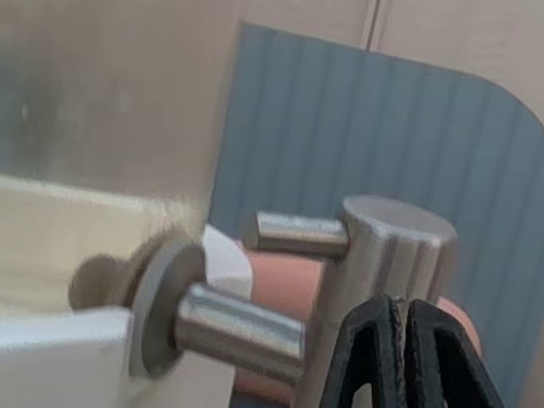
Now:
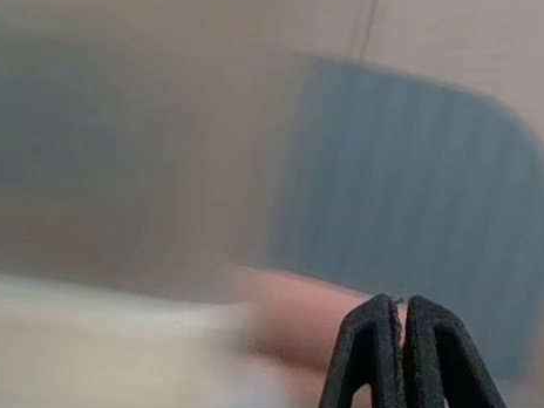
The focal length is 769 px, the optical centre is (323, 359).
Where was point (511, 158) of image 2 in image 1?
[517, 140]
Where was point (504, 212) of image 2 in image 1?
[510, 193]
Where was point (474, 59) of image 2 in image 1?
[479, 44]
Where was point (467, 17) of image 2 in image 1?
[472, 3]
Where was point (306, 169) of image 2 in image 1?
[318, 154]
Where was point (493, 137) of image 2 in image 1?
[498, 120]
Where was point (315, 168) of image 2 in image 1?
[327, 153]
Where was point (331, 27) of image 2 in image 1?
[340, 16]
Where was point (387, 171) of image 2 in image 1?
[396, 155]
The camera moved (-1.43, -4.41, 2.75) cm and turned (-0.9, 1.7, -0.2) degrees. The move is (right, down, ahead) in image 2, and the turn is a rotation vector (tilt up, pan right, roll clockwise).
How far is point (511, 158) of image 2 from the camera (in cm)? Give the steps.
In image 1: (517, 140)
Lens distortion: small
With the camera's turn undone = (517, 140) rotated by (0.9, -1.7, 0.2) degrees = (495, 129)
Shift in y = 129 − 158 = -29 px
Pixels from centre = 129 − 359 = -230 px
Depth = (focal length × move down − pixels from centre × move ahead) ÷ shift = (769 × (-4.41) − (-230) × 2.75) ÷ (-29) = (-3391.29 − (-632.5)) ÷ (-29) = -2758.79 ÷ (-29) = 95.1 cm
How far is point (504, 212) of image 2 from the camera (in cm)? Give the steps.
In image 1: (510, 193)
Lens distortion: small
With the camera's turn undone = (510, 193) rotated by (0.9, -1.7, 0.2) degrees = (487, 182)
Shift in y = 182 − 212 = -30 px
Pixels from centre = 182 − 359 = -177 px
Depth = (focal length × move down − pixels from centre × move ahead) ÷ shift = (769 × (-4.41) − (-177) × 2.75) ÷ (-30) = (-3391.29 − (-486.75)) ÷ (-30) = -2904.54 ÷ (-30) = 96.8 cm
